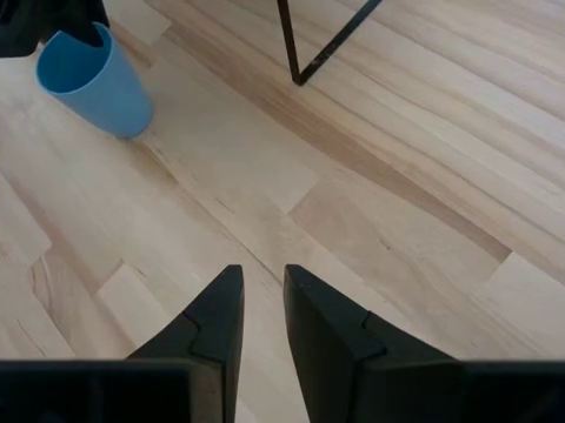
the black frame bar seen at <299, 75> depth: 15 inches.
Fingers up or down in cam image for the black frame bar seen at <299, 75>: Up.
gripper advance to level with the light-blue cup seen at <111, 111>: 11 inches.
